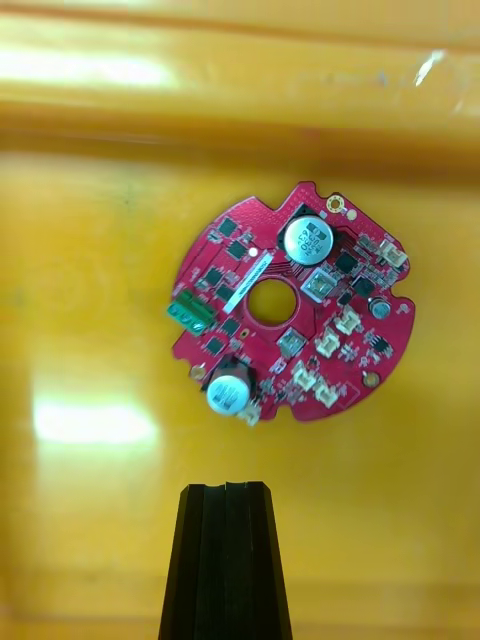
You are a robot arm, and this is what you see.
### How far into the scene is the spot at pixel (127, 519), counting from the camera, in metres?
The spot at pixel (127, 519) sits about 0.203m away.

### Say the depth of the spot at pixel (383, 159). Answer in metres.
Somewhere near 0.137m.

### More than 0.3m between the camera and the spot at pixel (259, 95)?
nope

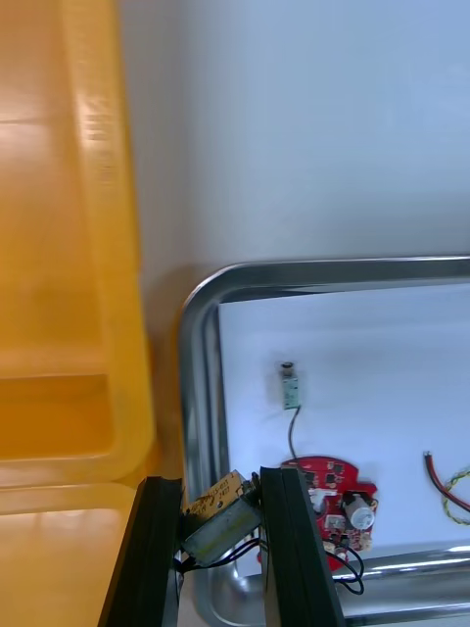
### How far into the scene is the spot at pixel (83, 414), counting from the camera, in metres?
The spot at pixel (83, 414) sits about 0.194m away.

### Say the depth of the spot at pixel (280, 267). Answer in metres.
Somewhere near 0.184m.

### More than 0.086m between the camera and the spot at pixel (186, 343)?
yep

